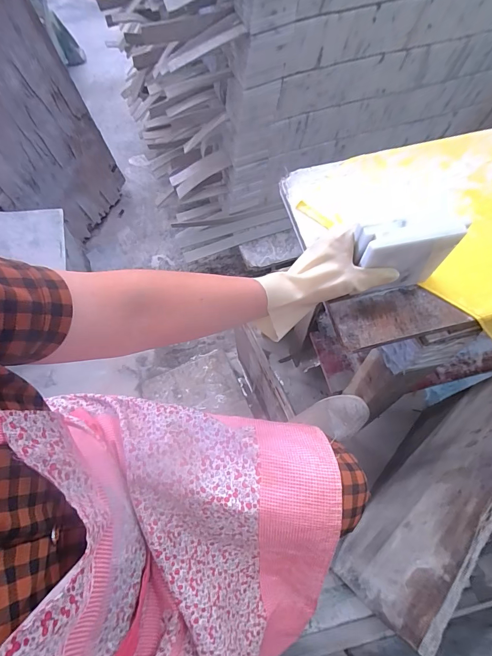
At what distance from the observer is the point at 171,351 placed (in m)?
1.280

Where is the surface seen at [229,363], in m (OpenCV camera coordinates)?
(-0.058, 0.128, 1.232)

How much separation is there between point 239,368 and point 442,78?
3.463ft

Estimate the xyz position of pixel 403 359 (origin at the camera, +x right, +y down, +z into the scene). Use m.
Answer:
(0.228, 0.046, 0.519)

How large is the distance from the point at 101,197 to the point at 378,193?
1294mm

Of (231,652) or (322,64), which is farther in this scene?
(322,64)

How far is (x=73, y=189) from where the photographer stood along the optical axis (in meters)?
1.379

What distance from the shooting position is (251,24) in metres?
0.776

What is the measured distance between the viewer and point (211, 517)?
0.348 meters

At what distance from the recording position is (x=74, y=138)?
1.304 m

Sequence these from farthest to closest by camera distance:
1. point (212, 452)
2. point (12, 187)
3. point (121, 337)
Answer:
point (12, 187) > point (212, 452) > point (121, 337)

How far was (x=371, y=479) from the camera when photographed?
1.077 m

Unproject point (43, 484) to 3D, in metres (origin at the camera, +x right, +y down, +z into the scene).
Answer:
(-0.144, 0.111, 0.244)

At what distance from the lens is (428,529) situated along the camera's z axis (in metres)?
0.614

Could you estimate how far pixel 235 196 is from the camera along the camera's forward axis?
1.149 meters

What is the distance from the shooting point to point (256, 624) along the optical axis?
430 millimetres

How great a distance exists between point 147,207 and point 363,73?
96.6 cm

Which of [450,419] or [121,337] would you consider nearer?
[121,337]

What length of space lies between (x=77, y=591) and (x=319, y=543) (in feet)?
0.719

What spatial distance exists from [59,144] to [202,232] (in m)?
0.596

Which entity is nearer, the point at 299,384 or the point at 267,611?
the point at 267,611

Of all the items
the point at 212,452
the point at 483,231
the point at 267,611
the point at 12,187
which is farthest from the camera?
the point at 12,187

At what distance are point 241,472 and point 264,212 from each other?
3.357ft
